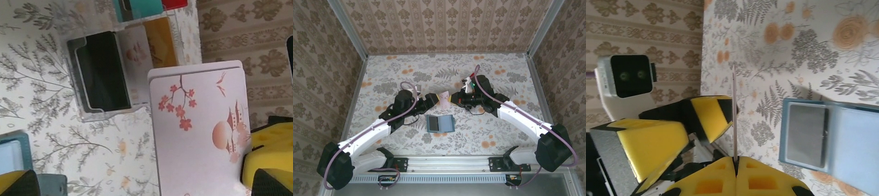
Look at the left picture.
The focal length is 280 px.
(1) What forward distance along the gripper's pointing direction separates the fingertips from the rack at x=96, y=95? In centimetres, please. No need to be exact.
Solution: 20 cm.
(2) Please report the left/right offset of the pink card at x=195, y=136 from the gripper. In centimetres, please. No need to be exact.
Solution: 2 cm to the right.
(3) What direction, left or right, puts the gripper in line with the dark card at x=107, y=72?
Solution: Left.
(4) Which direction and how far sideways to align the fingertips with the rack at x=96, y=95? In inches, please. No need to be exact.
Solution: 2 in to the left.
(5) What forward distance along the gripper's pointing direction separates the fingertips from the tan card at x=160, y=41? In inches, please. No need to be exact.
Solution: 10 in.
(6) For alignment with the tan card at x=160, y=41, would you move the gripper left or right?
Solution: Right.
